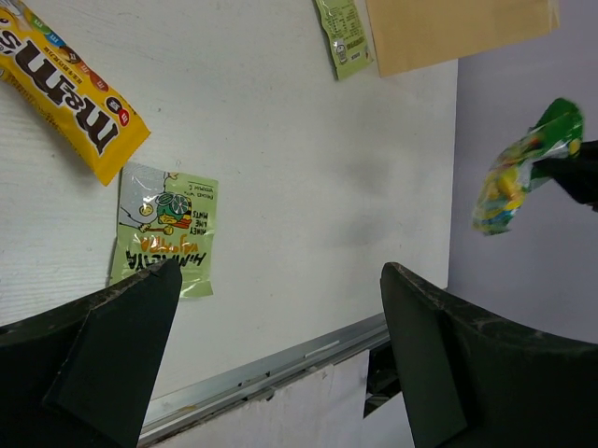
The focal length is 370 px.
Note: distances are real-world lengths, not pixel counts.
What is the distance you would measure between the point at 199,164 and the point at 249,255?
0.351 feet

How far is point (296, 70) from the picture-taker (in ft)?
1.355

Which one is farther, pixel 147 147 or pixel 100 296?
pixel 147 147

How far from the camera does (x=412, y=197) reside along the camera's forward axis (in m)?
0.645

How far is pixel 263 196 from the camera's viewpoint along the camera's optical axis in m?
0.389

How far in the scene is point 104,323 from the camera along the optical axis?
0.092m

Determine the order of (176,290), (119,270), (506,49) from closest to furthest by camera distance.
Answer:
(176,290) < (119,270) < (506,49)

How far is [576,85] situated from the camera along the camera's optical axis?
68.1cm

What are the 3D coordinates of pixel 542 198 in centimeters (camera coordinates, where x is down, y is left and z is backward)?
(-5.8, -49.9, -72.3)

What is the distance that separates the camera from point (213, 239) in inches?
13.63

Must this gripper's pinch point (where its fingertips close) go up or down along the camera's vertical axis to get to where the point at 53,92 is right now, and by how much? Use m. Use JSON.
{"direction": "up", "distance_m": 0.098}

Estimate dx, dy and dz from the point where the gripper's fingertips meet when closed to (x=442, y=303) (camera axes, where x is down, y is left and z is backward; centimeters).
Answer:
(0.3, -4.5, 5.4)

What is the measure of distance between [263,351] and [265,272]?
8.8cm

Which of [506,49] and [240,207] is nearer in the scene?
[240,207]

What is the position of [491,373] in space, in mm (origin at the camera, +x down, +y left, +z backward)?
(27, -36, -67)

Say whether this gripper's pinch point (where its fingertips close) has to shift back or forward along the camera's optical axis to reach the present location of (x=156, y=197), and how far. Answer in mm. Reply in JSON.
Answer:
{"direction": "forward", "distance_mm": 148}

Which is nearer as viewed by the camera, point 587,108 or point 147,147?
point 147,147

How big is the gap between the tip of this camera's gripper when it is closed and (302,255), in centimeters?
29.2

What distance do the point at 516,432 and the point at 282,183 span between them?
0.359 metres

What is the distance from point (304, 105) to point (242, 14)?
116 millimetres

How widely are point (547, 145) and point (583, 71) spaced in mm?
473

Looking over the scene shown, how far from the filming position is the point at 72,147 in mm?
254

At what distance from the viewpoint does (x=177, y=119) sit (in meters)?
0.311

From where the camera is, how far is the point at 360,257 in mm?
533

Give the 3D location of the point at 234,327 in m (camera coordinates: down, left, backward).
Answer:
(0.101, 0.059, -0.371)

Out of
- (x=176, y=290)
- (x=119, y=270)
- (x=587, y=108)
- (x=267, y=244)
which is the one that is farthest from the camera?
(x=587, y=108)

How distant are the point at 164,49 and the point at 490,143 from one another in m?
0.717
